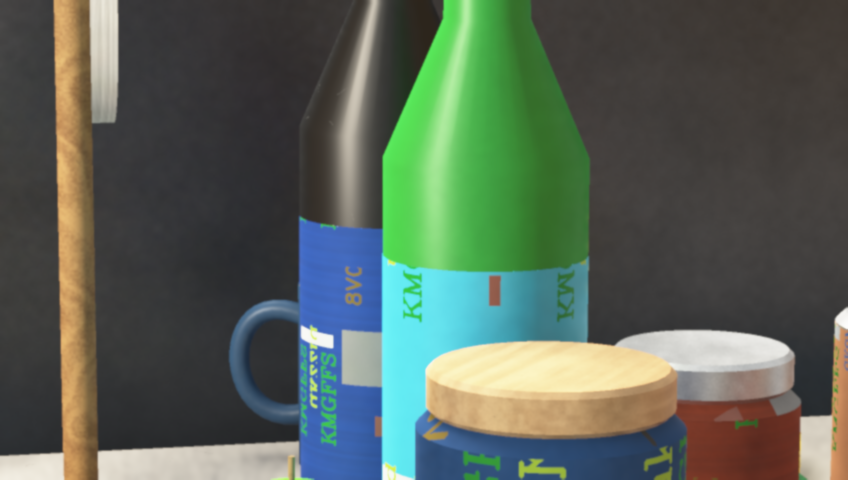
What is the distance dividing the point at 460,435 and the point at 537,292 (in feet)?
0.391

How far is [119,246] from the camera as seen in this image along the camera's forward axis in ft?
4.381

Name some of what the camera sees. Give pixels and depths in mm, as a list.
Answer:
- jar (732, 402): 910 mm

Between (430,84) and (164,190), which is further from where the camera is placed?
(164,190)

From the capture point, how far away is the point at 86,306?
1034 mm

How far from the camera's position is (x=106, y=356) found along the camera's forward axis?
1343 millimetres

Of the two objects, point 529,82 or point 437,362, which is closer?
point 437,362

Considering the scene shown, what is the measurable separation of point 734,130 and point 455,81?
54.9 centimetres

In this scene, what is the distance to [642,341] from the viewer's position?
0.951 meters

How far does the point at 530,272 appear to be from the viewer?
2.872ft

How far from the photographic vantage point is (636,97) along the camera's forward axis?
54.51 inches

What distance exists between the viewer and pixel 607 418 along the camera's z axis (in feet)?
2.491

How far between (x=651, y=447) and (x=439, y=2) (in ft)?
2.032

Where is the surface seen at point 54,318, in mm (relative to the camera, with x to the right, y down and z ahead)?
(-201, 43, 1334)

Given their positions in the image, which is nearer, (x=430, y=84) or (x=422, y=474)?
(x=422, y=474)

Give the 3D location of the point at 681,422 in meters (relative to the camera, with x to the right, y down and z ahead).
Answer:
(0.083, 0.059, 0.796)

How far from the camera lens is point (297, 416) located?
120.6 centimetres

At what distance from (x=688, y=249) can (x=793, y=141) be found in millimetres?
87
